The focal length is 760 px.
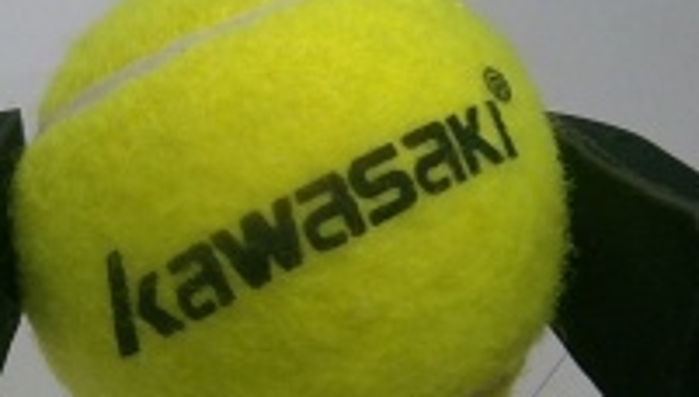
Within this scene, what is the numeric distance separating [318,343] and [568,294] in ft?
0.143

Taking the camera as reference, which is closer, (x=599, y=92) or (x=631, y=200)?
(x=631, y=200)

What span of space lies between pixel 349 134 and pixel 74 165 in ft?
0.103

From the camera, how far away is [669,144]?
0.971 feet

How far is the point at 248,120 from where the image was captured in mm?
77

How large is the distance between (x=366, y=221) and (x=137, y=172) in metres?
0.025

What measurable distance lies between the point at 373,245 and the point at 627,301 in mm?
36

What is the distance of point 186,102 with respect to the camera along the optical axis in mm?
78

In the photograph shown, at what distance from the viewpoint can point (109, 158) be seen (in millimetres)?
80

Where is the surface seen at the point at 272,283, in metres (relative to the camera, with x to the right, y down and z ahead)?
(-0.008, 0.009, 0.077)

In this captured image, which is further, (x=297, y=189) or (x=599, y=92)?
(x=599, y=92)

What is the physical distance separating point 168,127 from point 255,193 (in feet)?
0.039

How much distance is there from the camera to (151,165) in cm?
7.8

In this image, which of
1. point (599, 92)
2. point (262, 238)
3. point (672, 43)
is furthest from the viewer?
point (672, 43)

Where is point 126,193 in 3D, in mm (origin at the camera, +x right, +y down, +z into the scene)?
(-24, -1, 79)

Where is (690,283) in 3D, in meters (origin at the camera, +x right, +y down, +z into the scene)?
(0.035, 0.009, 0.086)

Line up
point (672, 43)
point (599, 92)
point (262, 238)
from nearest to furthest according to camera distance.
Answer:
1. point (262, 238)
2. point (599, 92)
3. point (672, 43)

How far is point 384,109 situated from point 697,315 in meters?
0.039

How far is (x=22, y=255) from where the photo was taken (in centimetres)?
9.0

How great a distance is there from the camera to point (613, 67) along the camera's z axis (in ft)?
1.034

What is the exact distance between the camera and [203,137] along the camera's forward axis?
7.7cm

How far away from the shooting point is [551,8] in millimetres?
330
